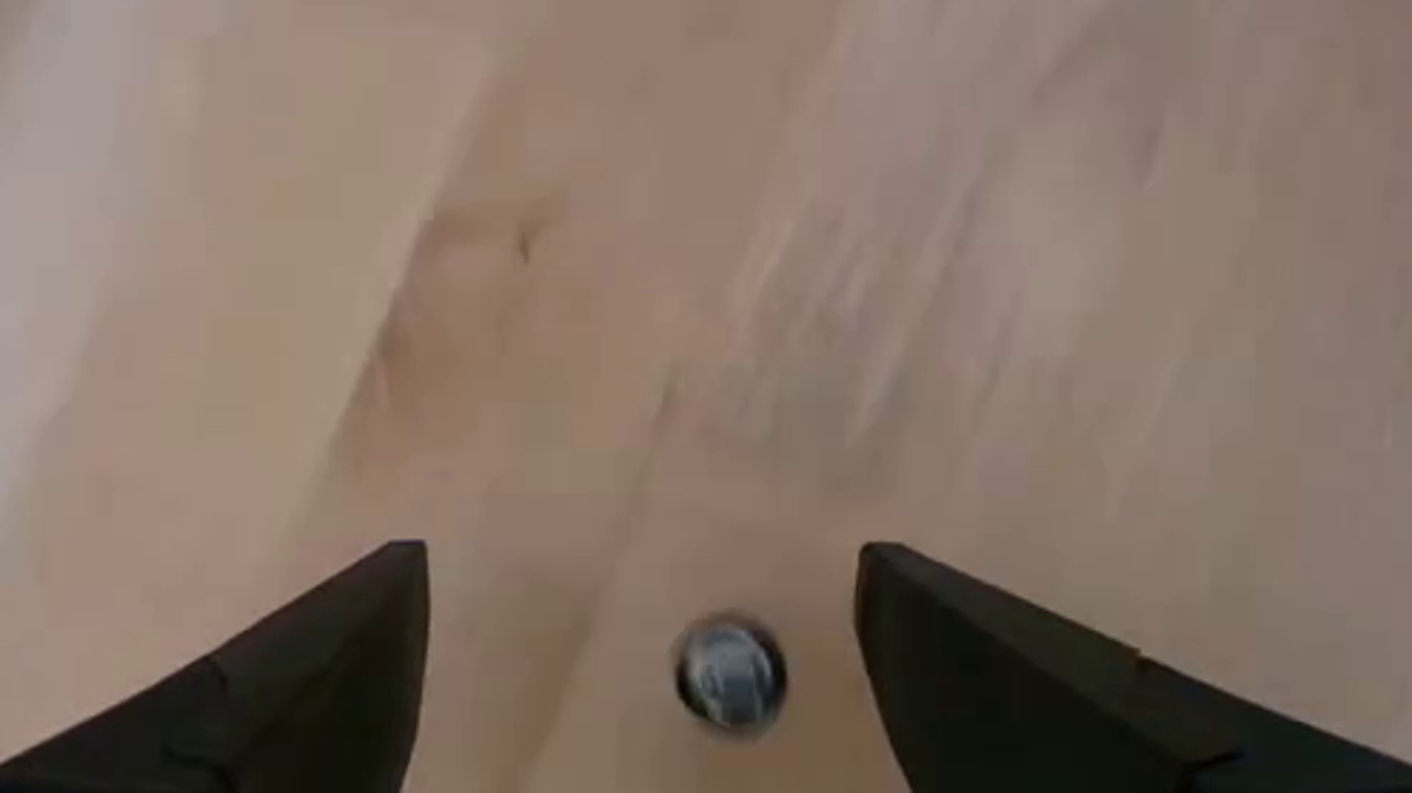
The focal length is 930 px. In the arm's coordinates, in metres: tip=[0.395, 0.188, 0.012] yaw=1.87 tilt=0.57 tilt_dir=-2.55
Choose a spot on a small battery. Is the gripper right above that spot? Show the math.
Small battery: at (728, 671)
Going straight down, the gripper lands at: (676, 587)
Gap right in the image ≈ 0.008 m
Gap up in the image ≈ -0.008 m
Image right, in the arm's axes = (cos(yaw), sin(yaw)) = (cos(1.87), sin(1.87)) = (-0.295, 0.956)
Image up, in the arm's axes = (-sin(yaw), cos(yaw)) = (-0.956, -0.295)
Move = gap right × image right + gap up × image up = 0.008 × (-0.295, 0.956) + (-0.008) × (-0.956, -0.295) = (0.005, 0.010) m
Goal = tip + move = (0.395, 0.188) + (0.005, 0.010) = (0.400, 0.198) m
Distance to move = √(0.005² + 0.010²) = 0.011 m
Lined up (within 0.02 m)? 0.011 < 0.02, so yes
